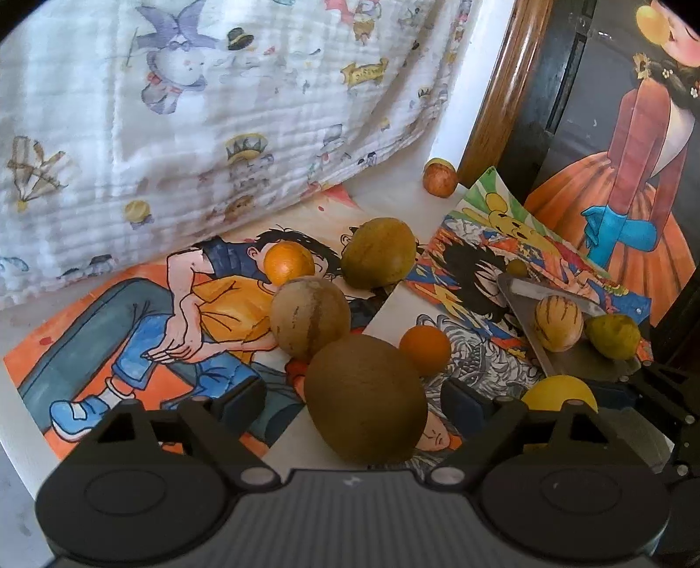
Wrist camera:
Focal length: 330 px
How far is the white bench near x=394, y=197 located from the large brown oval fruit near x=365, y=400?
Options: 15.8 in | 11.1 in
15.8 in
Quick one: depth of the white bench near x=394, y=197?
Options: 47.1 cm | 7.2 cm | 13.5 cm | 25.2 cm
47.1 cm
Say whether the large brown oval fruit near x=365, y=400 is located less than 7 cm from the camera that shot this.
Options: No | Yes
No
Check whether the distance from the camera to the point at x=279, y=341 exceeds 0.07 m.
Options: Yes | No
Yes
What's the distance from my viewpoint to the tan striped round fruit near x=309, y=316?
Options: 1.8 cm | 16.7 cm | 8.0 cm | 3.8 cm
16.7 cm
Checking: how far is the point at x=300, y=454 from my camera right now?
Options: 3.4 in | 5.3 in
5.3 in
